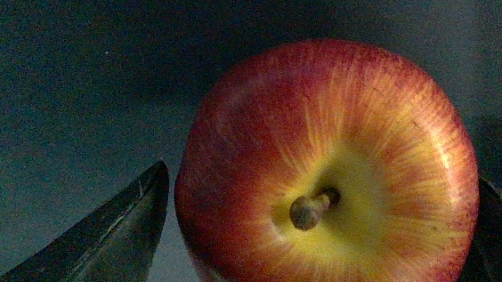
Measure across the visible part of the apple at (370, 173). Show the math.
True size ≈ 6.5 cm
Opposite edges: (179, 173), (476, 173)
Apparent size = 476 − 179 = 297 px
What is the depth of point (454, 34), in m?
0.13
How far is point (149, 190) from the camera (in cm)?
8.5
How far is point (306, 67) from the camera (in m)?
0.07
